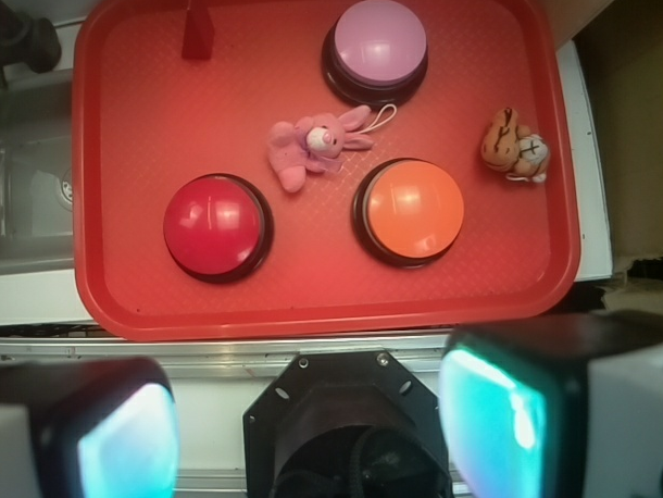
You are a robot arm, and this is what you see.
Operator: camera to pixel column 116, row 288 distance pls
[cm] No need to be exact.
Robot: 30 cm
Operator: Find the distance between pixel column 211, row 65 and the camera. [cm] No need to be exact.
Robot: 31 cm
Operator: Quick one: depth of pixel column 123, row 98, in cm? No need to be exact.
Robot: 31 cm
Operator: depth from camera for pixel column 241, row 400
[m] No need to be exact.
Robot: 0.30 m
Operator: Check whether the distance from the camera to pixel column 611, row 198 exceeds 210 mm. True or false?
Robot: True
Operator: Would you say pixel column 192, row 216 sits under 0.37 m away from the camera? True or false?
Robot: True
